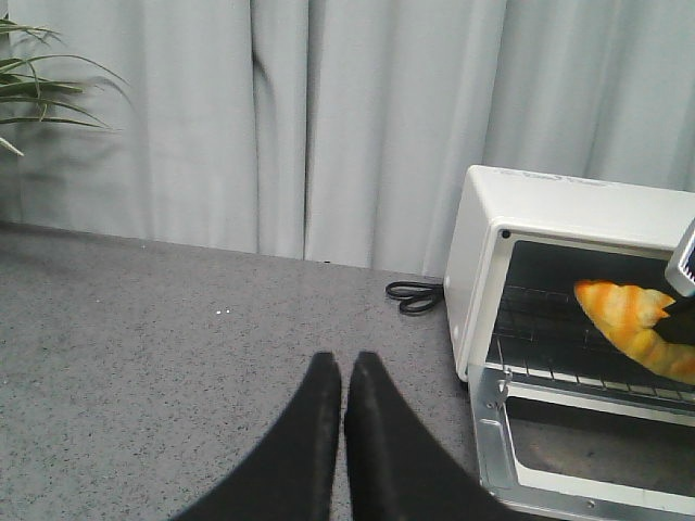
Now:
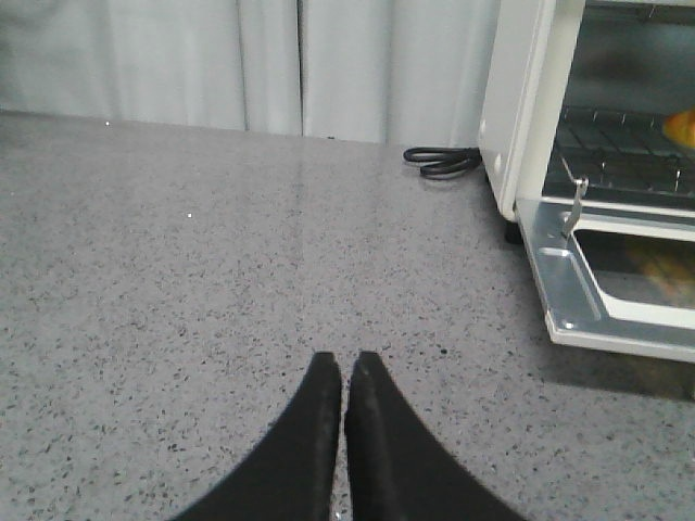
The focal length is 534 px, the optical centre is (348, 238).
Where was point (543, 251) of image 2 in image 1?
[482, 421]
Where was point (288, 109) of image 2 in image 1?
[293, 238]
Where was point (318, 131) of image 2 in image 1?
[317, 256]
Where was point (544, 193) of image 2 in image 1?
[487, 359]
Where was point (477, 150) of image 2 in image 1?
[444, 286]
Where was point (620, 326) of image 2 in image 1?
[525, 492]
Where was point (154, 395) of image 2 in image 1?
out of view
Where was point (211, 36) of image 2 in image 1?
[234, 182]
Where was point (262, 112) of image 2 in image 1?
[272, 239]
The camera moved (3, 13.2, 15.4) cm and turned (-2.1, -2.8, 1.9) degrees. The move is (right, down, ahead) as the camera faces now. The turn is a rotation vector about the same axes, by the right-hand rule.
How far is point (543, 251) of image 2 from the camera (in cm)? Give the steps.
In image 1: (482, 421)
Lens distortion: small
Corrected for the turn = (482, 421) rotated by (2.1, 2.8, -1.9) degrees = (514, 397)
Shift in y = 397 - 251 = 146 px
Pixels from centre = 397 - 238 = 159 px
Depth = (focal length * move down - pixels from centre * move ahead) / shift = (534 * 13.2 - 159 * 15.4) / 146 = (7048.8 - 2448.6) / 146 = 4600.2 / 146 = 31.5 cm
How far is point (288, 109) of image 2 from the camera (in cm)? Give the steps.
In image 1: (293, 238)
Lens distortion: small
Corrected for the turn = (293, 238) rotated by (2.1, 2.8, -1.9) degrees = (319, 220)
Shift in y = 220 - 109 = 111 px
Pixels from centre = 220 - 238 = -18 px
Depth = (focal length * move down - pixels from centre * move ahead) / shift = (534 * 13.2 - (-18) * 15.4) / 111 = (7048.8 - (-277.2)) / 111 = 7326 / 111 = 66.0 cm
